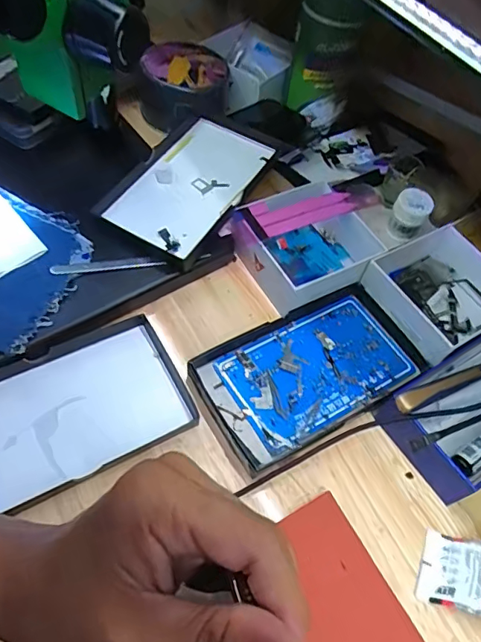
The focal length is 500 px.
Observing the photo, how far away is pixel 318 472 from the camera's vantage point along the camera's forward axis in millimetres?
360

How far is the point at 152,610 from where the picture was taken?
15.9cm

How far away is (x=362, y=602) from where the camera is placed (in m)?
0.31

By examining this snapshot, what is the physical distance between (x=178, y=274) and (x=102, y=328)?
0.08 m

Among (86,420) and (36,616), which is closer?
(36,616)

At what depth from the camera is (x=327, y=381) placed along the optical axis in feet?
1.30

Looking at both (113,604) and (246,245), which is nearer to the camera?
(113,604)

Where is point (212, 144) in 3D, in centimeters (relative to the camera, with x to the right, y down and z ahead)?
(-2.7, -17.0, 47.9)

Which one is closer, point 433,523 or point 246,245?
point 433,523

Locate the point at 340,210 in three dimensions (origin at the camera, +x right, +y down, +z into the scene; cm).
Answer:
(9.1, -10.1, 45.0)

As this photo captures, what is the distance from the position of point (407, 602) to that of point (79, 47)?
1.489ft

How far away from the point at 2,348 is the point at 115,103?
29.9cm

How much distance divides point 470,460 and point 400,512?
0.209ft

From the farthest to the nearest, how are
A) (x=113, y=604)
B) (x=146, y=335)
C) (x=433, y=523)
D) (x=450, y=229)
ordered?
1. (x=450, y=229)
2. (x=146, y=335)
3. (x=433, y=523)
4. (x=113, y=604)

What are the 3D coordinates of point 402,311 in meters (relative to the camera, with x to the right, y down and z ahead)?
(0.144, -0.008, 0.440)

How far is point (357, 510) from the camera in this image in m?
0.35

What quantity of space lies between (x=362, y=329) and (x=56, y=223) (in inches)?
11.20

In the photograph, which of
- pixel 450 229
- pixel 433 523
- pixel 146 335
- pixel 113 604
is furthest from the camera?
pixel 450 229

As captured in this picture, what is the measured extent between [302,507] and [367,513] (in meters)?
0.05

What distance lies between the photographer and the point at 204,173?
477 mm

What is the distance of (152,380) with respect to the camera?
0.39 m

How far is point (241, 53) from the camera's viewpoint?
626mm

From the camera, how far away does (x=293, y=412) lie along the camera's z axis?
0.38m
